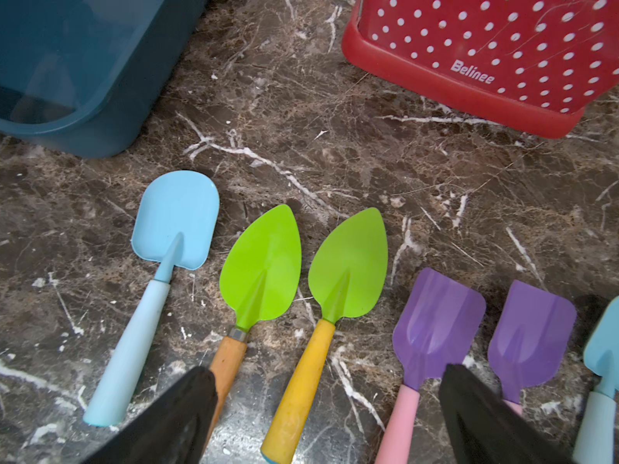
The purple shovel at <436, 317> from the blue shovel at <176, 221>, distance? A rough figure will do.
0.26m.
The blue shovel at <176, 221> closer than the point at <404, 431>?
No.
How far is the purple shovel at <436, 317> from me, looking through this camera? A rough figure will do.
0.23m.
What is the depth value of the point at <525, 207>? A rough figure will do.
0.28m.
From this vantage point, how far off is the point at <489, 346>? A rough figure will do.
0.23m.
